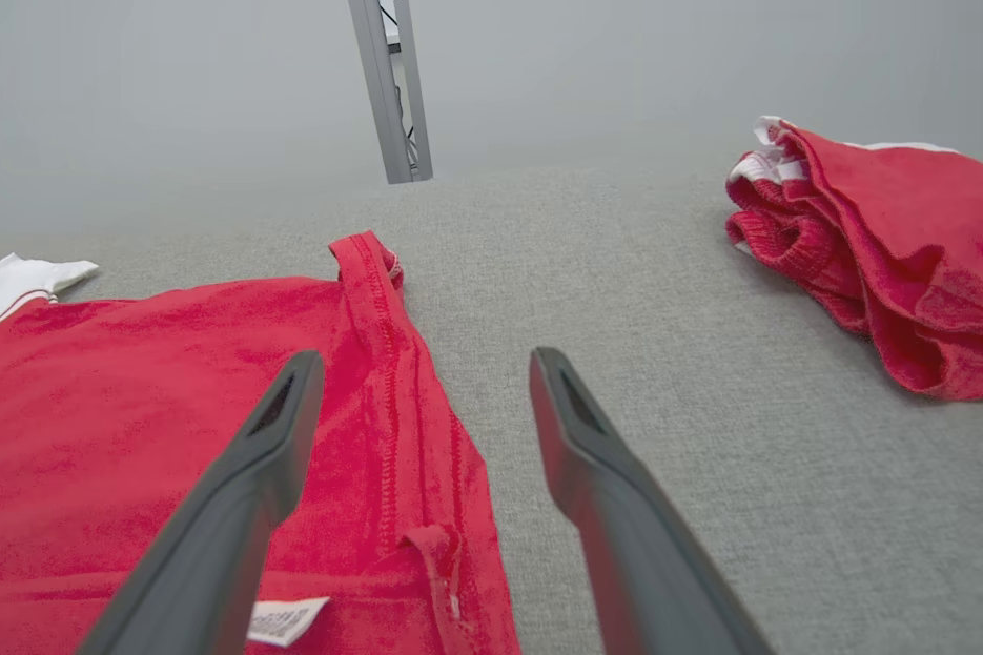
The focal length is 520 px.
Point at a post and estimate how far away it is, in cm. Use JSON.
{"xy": [377, 35], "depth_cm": 66.6}
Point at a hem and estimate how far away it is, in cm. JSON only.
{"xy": [388, 371], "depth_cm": 22.4}
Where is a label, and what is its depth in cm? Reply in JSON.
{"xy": [286, 621], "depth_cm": 14.2}
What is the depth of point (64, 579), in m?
0.179
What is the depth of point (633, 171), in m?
0.404
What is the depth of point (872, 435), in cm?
18.8
